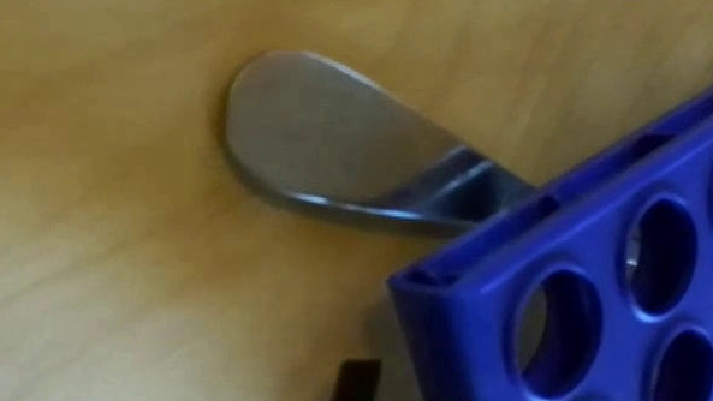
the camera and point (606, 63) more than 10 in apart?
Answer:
No.
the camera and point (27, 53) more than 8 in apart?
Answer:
No.
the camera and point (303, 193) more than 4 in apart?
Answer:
Yes.
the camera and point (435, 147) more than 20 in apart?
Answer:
No.
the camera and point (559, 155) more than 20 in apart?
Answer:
No.
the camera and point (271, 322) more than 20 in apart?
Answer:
No.
